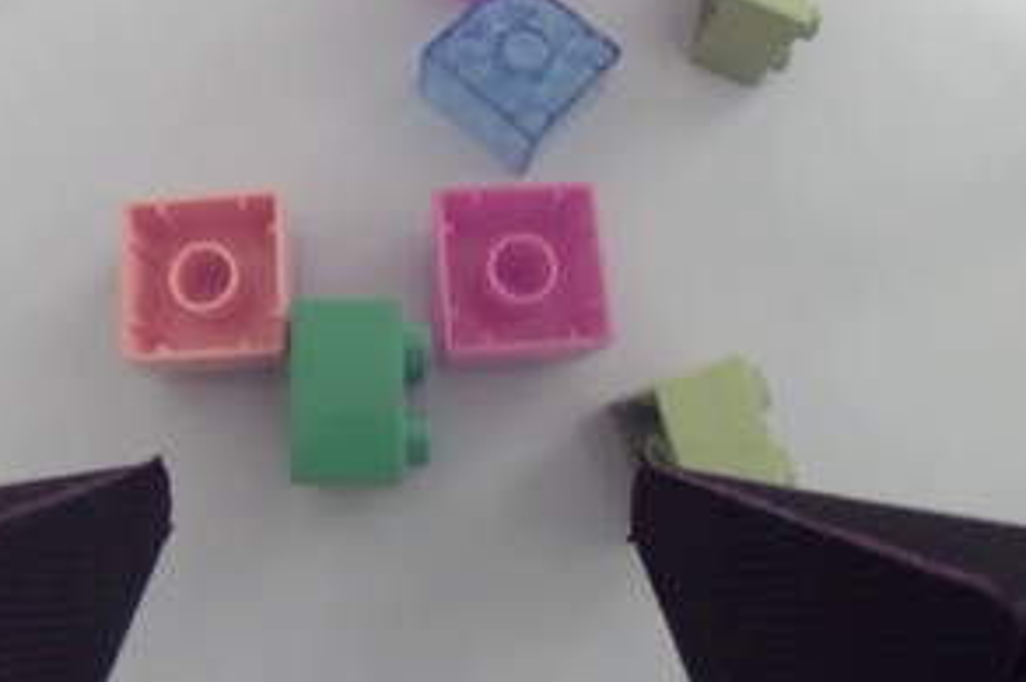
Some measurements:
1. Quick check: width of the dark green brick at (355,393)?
Approx. 20 millimetres.
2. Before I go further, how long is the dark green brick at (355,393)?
Approx. 31 millimetres.
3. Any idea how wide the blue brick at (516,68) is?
Approx. 30 millimetres.
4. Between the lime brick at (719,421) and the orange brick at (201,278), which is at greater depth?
The orange brick.
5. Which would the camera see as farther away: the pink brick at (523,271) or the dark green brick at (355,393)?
The pink brick.
